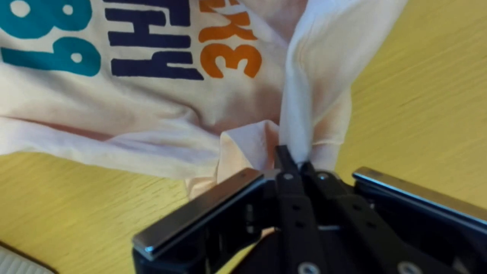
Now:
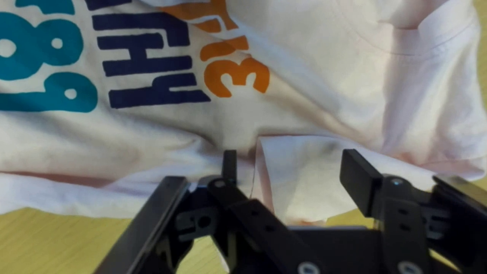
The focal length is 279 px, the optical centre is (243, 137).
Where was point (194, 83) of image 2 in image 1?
[191, 62]
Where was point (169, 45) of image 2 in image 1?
[171, 23]
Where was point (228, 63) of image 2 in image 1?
[224, 47]
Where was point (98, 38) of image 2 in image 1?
[106, 9]
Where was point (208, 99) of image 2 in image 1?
[201, 78]
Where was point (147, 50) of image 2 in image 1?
[150, 26]
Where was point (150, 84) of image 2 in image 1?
[149, 58]
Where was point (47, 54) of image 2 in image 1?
[58, 19]
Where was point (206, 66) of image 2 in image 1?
[203, 47]
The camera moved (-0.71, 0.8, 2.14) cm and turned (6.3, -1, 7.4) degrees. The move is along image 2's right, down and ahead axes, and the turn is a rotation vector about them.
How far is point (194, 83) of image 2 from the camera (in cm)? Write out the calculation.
Match in image 1: (191, 62)
Lens distortion: small
Corrected for the turn = (191, 62) rotated by (-6.3, 1, -7.4) degrees = (190, 101)
Shift in y = 101 − 83 = 18 px
Pixels from centre = 101 − 137 = -36 px
Depth = (focal length × move down − pixels from centre × move ahead) ÷ shift = (279 × 0.8 − (-36) × 2.14) ÷ 18 = (223.2 − (-77.04)) ÷ 18 = 300.24 ÷ 18 = 16.7 cm
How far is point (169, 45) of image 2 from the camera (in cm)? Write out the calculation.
Match in image 1: (171, 23)
Lens distortion: small
Corrected for the turn = (171, 23) rotated by (-6.3, 1, -7.4) degrees = (167, 67)
Shift in y = 67 − 45 = 22 px
Pixels from centre = 67 − 137 = -70 px
Depth = (focal length × move down − pixels from centre × move ahead) ÷ shift = (279 × 0.8 − (-70) × 2.14) ÷ 22 = (223.2 − (-149.8)) ÷ 22 = 373 ÷ 22 = 17.0 cm
